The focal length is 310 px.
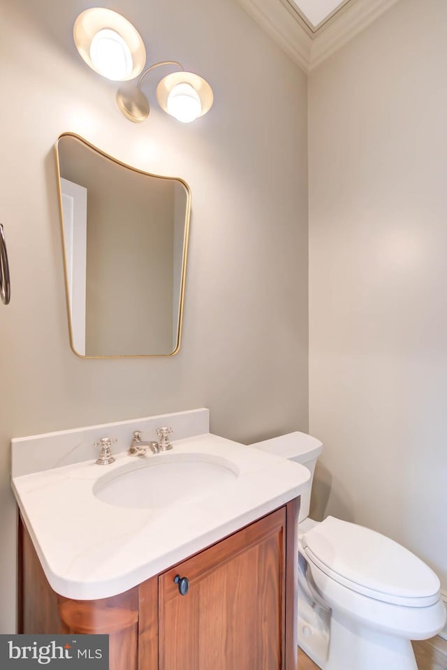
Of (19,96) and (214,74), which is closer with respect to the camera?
(19,96)

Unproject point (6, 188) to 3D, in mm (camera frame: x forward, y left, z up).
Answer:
(869, 601, 406)

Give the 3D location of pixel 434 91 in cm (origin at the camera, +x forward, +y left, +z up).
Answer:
(136, -92, 106)

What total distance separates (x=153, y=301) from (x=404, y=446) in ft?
4.25

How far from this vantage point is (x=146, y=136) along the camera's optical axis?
114 cm

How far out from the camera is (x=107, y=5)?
1.05 meters

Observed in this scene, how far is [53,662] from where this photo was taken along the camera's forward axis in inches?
21.8

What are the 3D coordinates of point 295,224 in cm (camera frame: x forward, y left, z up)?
(176, -41, 62)

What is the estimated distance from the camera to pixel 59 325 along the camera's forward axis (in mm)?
958

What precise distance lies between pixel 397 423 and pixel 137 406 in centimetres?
119

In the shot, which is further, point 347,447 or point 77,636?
point 347,447

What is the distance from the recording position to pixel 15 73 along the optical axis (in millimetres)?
881

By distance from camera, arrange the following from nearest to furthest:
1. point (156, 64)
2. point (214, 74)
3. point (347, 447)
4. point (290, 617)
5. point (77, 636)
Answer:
point (77, 636)
point (290, 617)
point (156, 64)
point (214, 74)
point (347, 447)

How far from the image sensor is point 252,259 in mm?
1513

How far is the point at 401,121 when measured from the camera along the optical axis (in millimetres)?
1462

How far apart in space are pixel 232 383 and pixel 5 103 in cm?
121

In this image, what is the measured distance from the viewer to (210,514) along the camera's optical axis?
658 mm

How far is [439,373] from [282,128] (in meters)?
1.45

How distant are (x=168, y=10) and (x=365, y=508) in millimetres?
2334

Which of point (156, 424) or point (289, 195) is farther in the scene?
point (289, 195)

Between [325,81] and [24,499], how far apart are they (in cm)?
232

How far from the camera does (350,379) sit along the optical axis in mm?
1647

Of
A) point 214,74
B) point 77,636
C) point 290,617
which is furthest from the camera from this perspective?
point 214,74
